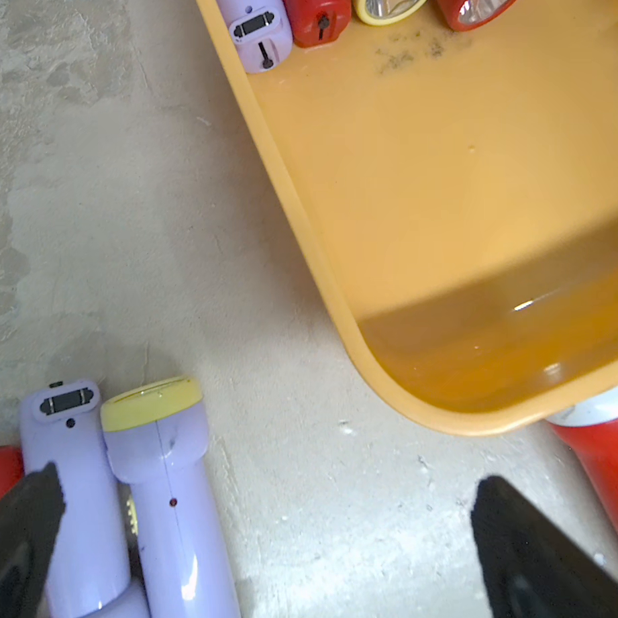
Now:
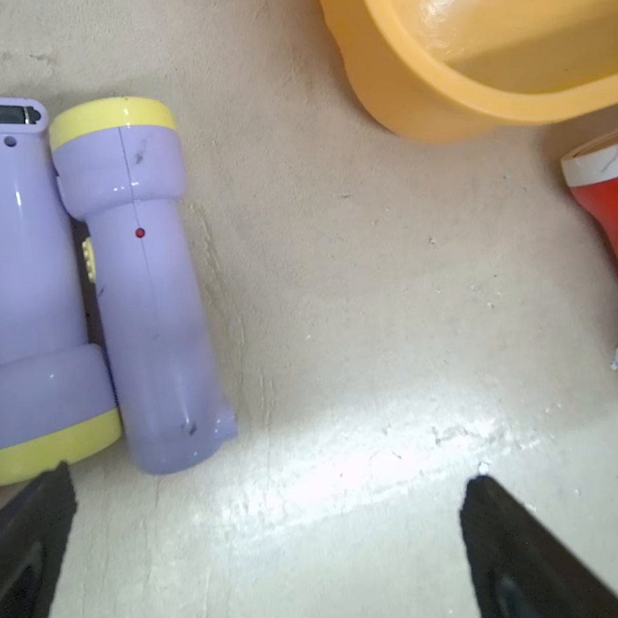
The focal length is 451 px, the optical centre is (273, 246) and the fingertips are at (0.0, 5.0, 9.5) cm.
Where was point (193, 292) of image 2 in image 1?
[219, 551]
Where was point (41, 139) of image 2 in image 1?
[94, 415]
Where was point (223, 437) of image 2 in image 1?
out of view
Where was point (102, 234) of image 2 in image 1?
[143, 501]
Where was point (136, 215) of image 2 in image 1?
[170, 485]
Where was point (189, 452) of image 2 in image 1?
out of view
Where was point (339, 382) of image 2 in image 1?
[344, 596]
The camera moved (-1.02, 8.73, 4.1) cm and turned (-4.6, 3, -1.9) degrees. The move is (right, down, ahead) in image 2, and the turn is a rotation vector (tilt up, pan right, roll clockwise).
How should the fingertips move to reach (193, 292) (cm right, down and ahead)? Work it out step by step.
Same point in image 1: (219, 551)
Lens distortion: small, but non-square pixels can throw off triangulation
Depth ≈ 16.0 cm
Right of the camera = (x − centre x) × depth ÷ focal length = (193 − 273) × 16.0 ÷ 451 = -2.8 cm
Down from the camera = (y − centre y) × depth ÷ focal length = (292 − 246) × 16.0 ÷ 451 = 1.6 cm
Offset = (right, down, depth) − fingertips = (-2.8, 1.6, 16.0) − (0.0, 5.0, 9.5) = (-2.8, -3.4, 6.5) cm
Between the fingers? no
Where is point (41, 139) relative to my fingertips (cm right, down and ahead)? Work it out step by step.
Same point in image 1: (94, 415)
Lens distortion: small, but non-square pixels can throw off triangulation
Depth ≈ 16.1 cm
Right of the camera ≈ -8.3 cm
Down from the camera ≈ -3.6 cm
Offset = (right, down, depth) − fingertips = (-8.3, -3.6, 16.1) − (0.0, 5.0, 9.5) = (-8.3, -8.6, 6.6) cm
Between the fingers? no
